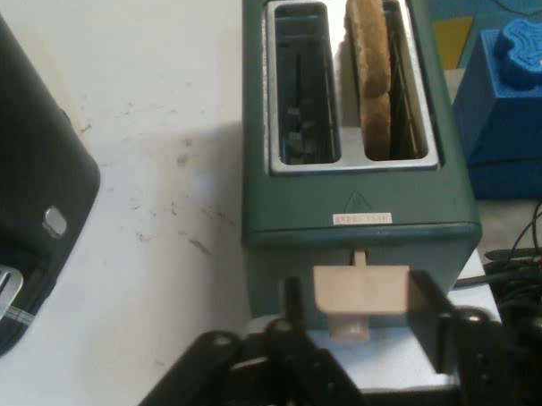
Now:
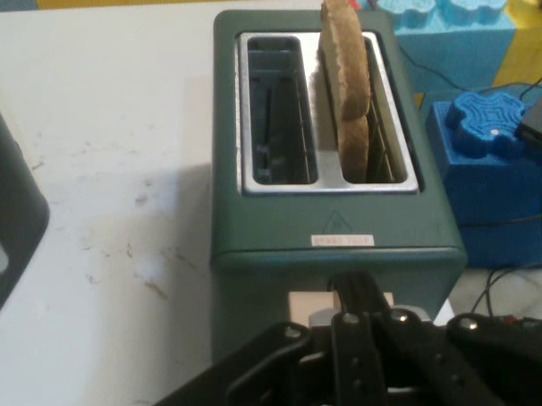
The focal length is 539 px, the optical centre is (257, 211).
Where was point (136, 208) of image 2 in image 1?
[178, 168]
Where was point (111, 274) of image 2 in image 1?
[158, 232]
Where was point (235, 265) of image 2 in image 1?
[263, 243]
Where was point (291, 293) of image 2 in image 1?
[315, 267]
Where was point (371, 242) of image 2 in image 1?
[389, 220]
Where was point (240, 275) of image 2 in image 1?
[268, 251]
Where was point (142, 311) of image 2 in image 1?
[187, 266]
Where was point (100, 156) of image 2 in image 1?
[142, 117]
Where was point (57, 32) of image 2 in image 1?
out of view
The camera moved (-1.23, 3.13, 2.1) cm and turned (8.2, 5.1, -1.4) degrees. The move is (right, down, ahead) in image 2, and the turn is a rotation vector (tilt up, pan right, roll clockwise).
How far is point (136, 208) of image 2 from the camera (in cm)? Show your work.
Same point in image 1: (178, 168)
Lens distortion: small
Corrected for the turn = (178, 168) rotated by (-8.2, -5.1, 1.4) degrees = (128, 243)
Disparity in y = 243 - 208 = 35 px
Pixels from centre = 243 - 211 = 32 px
Depth = (focal length × move down - pixels from centre × move ahead) / disparity = (539 × 3.13 - 32 × 2.1) / 35 = (1687.07 - 67.2) / 35 = 1619.87 / 35 = 46.3 cm
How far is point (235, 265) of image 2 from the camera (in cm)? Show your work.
Same point in image 1: (263, 243)
Lens distortion: small
Corrected for the turn = (263, 243) rotated by (-8.2, -5.1, 1.4) degrees = (213, 321)
Disparity in y = 321 - 265 = 56 px
Pixels from centre = 321 - 211 = 110 px
Depth = (focal length × move down - pixels from centre × move ahead) / disparity = (539 × 3.13 - 110 × 2.1) / 56 = (1687.07 - 231) / 56 = 1456.07 / 56 = 26.0 cm
